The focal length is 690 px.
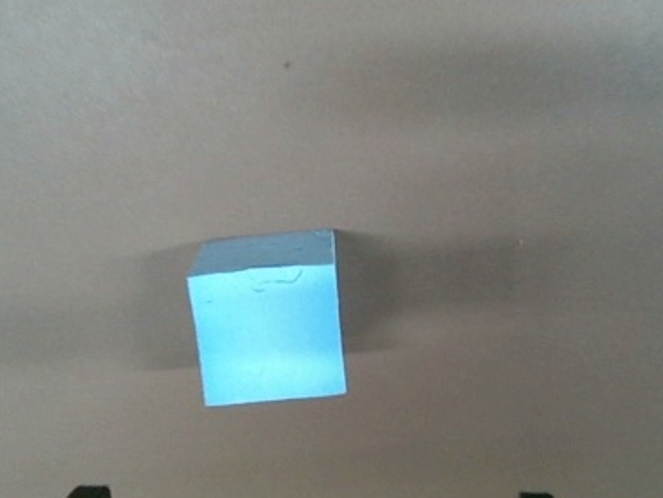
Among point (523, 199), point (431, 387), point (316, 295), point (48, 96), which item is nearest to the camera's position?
point (316, 295)

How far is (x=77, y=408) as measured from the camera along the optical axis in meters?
0.350

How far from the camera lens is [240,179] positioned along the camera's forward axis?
324mm

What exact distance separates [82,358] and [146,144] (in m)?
0.112

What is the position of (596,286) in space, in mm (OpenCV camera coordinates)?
(135, 19, 345)

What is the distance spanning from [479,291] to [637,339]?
91 mm

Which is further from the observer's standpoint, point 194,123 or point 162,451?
point 162,451

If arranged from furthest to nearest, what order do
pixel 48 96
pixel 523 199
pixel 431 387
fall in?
pixel 431 387, pixel 523 199, pixel 48 96

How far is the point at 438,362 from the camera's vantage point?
1.153 ft

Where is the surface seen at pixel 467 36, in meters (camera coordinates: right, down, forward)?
(0.062, -0.096, 0.311)

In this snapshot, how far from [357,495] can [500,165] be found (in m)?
0.192

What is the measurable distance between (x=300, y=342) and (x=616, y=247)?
6.67 inches

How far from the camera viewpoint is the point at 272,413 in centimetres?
35.5

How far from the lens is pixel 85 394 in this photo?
0.348 meters

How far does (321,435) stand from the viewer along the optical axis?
0.360 m

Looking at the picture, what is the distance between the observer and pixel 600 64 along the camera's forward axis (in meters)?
0.316

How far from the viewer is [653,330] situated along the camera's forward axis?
13.87 inches

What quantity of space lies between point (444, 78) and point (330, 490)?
0.222m

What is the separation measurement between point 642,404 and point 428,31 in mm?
228

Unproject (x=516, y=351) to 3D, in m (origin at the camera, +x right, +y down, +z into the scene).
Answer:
(0.096, 0.054, 0.352)

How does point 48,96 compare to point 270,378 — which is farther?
point 48,96

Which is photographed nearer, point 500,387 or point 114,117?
point 114,117

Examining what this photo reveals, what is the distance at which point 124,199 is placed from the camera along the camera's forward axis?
324 mm
